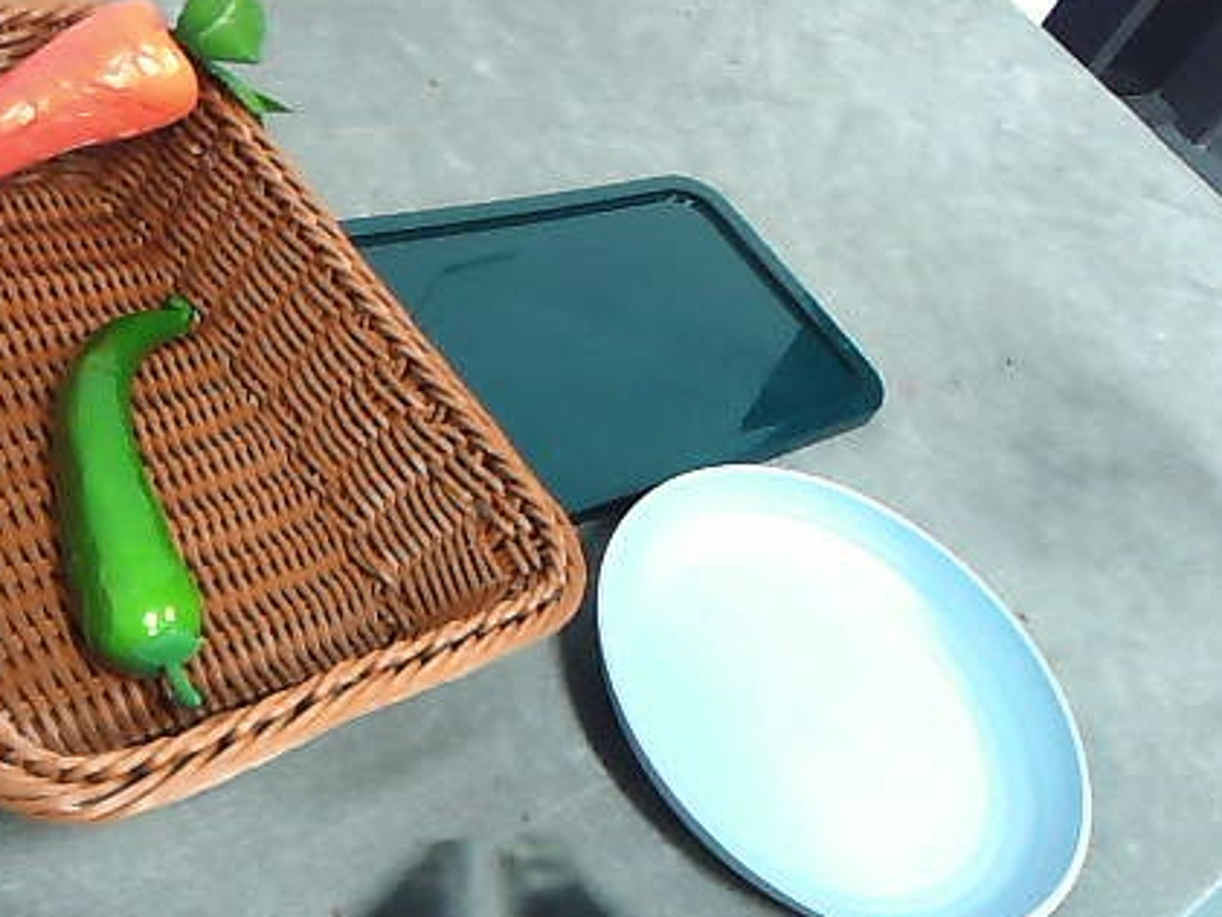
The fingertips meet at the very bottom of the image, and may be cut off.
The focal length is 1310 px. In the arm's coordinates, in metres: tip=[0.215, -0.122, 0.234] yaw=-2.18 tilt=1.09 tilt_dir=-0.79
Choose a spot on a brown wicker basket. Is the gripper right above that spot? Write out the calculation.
Brown wicker basket: pixel (413, 645)
Spot straight below the gripper: below the image
Gap right in the image: about 0.031 m
Gap up in the image: about 0.153 m
Image right, in the arm's axes = (cos(yaw), sin(yaw)) = (cos(-2.18), sin(-2.18)) = (-0.572, -0.820)
Image up, in the arm's axes = (-sin(yaw), cos(yaw)) = (0.820, -0.572)
Move = gap right * image right + gap up * image up = 0.031 * (-0.572, -0.820) + 0.153 * (0.820, -0.572) = (0.108, -0.113) m
New position = tip + move = (0.215, -0.122) + (0.108, -0.113) = (0.323, -0.235) m
Length of the move = sqrt(0.108^2 + (-0.113)^2) = 0.156 m
Lined up (within 0.02 m)? 0.156 >= 0.02, so no
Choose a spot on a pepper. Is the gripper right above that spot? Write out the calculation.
Pepper: pixel (123, 512)
Spot straight below the gripper: below the image
Gap right in the image: about -0.049 m
Gap up in the image: about 0.195 m
Image right, in the arm's axes = (cos(yaw), sin(yaw)) = (cos(-2.18), sin(-2.18)) = (-0.572, -0.820)
Image up, in the arm's axes = (-sin(yaw), cos(yaw)) = (0.820, -0.572)
Move = gap right * image right + gap up * image up = -0.049 * (-0.572, -0.820) + 0.195 * (0.820, -0.572) = (0.188, -0.071) m
New position = tip + move = (0.215, -0.122) + (0.188, -0.071) = (0.403, -0.193) m
Length of the move = sqrt(0.188^2 + (-0.071)^2) = 0.201 m
Lined up (within 0.02 m)? 0.201 >= 0.02, so no
